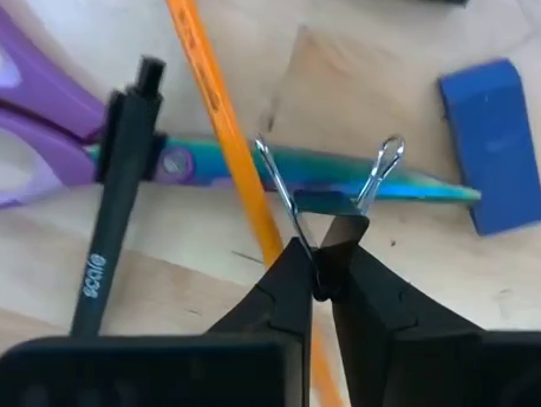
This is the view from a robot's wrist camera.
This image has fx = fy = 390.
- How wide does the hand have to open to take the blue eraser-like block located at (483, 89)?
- Around 20 millimeters
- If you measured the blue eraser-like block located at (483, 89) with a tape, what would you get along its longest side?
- Around 49 millimeters
